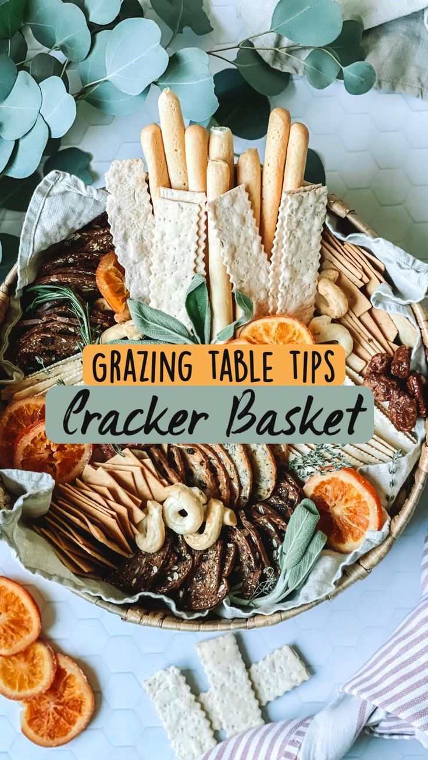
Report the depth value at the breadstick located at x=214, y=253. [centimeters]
76.1 cm.
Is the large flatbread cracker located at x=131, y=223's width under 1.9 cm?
No.
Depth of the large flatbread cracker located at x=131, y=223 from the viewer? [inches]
30.1 in.
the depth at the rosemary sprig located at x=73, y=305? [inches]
30.7 in.
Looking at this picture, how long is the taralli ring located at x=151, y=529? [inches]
1.5 in.
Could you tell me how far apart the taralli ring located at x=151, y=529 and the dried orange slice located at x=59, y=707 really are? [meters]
0.178 m.
